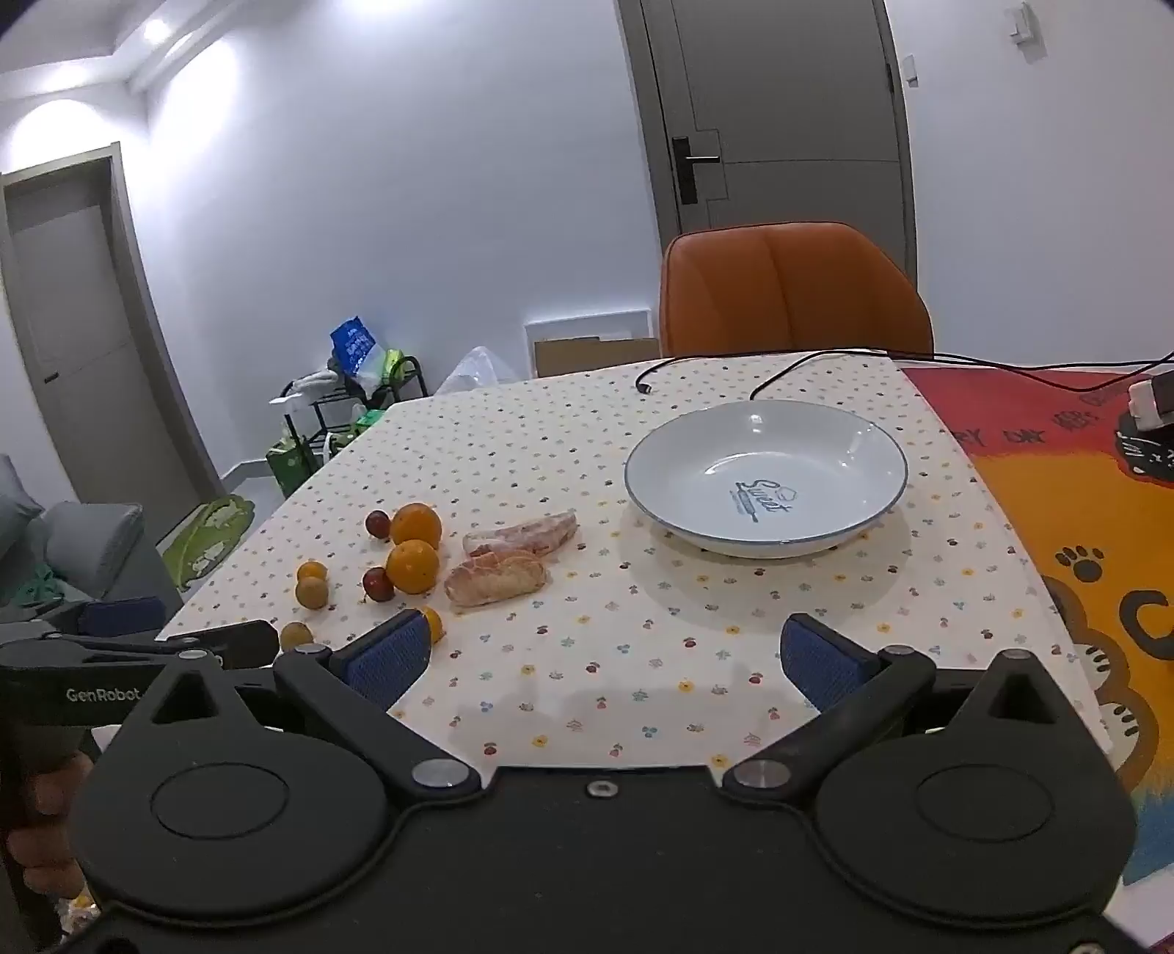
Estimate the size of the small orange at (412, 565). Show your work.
Actual size ~ 3.9 cm
Edges: (412, 539), (412, 594)
Apparent size = 594 - 539 = 55 px
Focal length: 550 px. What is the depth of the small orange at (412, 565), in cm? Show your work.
Distance = focal length * actual size / apparent size = 550 * 3.9 / 55 = 39.0 cm
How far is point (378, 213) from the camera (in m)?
1.763
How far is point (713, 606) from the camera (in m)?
0.320
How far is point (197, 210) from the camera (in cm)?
181.4
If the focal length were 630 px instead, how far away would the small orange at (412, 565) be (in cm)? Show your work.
Distance = focal length * actual size / apparent size = 630 * 3.9 / 55 = 44.7 cm
